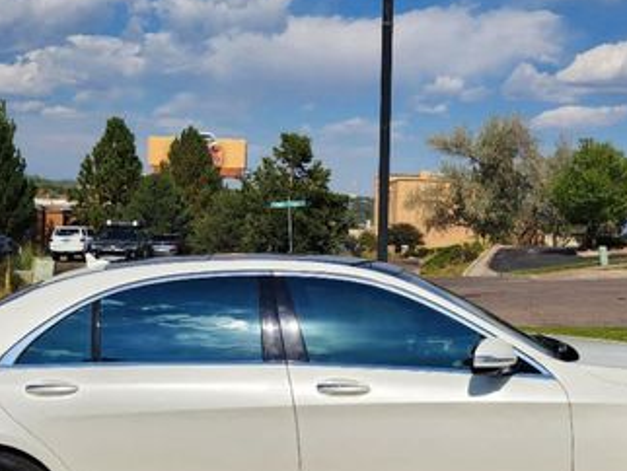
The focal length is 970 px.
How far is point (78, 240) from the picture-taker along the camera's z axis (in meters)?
42.8

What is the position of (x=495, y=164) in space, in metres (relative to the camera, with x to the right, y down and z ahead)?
(10.22, -3.98, 54.33)

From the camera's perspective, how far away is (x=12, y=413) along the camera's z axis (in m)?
4.07

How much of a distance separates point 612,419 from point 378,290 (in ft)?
3.72

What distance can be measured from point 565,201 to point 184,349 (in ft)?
174

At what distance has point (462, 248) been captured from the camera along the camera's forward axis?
156ft

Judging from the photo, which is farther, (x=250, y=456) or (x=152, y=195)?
(x=152, y=195)

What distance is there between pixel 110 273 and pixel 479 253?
4273 centimetres

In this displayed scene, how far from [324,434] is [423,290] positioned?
0.79 meters

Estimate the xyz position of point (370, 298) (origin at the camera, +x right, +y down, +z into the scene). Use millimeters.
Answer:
(254, 280, 4267)

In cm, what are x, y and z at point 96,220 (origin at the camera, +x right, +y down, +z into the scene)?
(-1400, -93, 6270)

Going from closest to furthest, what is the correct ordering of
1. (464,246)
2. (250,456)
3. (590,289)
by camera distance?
(250,456)
(590,289)
(464,246)

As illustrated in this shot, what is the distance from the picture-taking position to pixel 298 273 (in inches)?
171

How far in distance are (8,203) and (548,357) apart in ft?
166

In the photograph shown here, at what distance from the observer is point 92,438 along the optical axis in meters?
4.06

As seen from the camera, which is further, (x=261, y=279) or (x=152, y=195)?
(x=152, y=195)

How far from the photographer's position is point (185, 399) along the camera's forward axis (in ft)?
13.4

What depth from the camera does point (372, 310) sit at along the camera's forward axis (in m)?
4.25

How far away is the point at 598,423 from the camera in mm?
4083

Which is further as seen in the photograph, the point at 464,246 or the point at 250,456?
the point at 464,246

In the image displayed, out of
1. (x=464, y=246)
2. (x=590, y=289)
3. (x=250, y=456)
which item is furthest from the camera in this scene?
(x=464, y=246)

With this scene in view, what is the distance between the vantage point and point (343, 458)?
405 cm

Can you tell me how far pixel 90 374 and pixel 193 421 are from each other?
0.49 m
